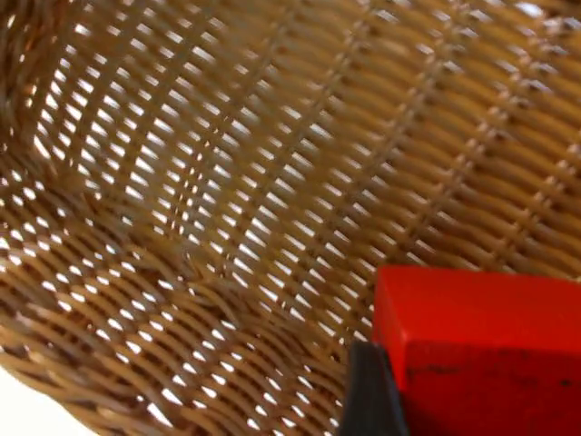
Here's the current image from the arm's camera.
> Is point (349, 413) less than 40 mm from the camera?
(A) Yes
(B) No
(B) No
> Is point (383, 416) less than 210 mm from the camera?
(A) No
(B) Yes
(B) Yes
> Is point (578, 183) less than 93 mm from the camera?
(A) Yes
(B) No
(B) No
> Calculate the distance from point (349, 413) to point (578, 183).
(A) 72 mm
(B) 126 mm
(B) 126 mm
